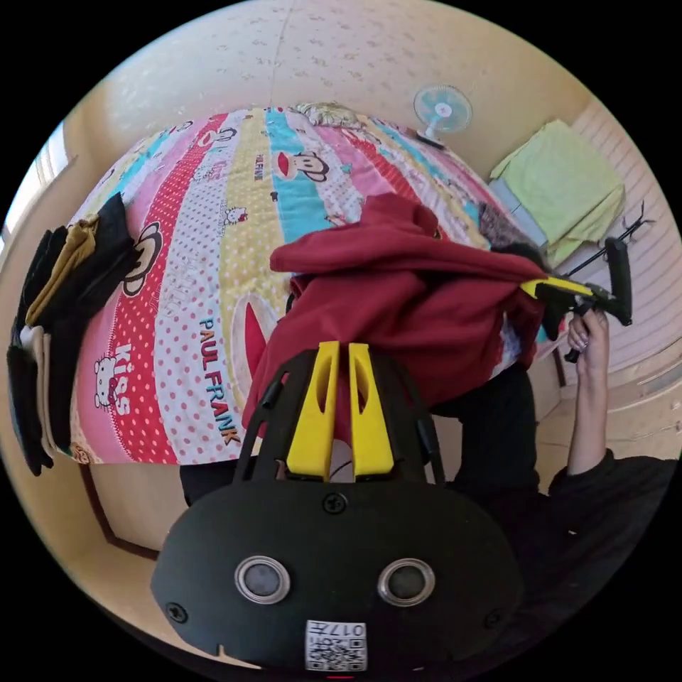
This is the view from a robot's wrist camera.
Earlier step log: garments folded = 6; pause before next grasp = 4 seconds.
**How far is point 189,495 from where the picture was taken?**
219 millimeters

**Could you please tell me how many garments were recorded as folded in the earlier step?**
The earlier step recorded 6 garments folded.

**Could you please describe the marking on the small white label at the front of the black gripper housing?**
The label has a black-and-white QR code with a short line of printed text above it.

**Which is nearest the camera out of point 198,199 and point 216,369?**
point 216,369

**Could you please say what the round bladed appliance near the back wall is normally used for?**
Blowing air to cool people

**is the bed at pixel 213,235 further away than 700 millimeters from cam
Write 1 for yes and 0 for no.**
0

**Please tell me whether point 257,342 or point 465,488 is farther from the camera.**
point 465,488

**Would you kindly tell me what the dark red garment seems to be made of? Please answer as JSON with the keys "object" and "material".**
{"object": "dark red garment", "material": "fabric"}

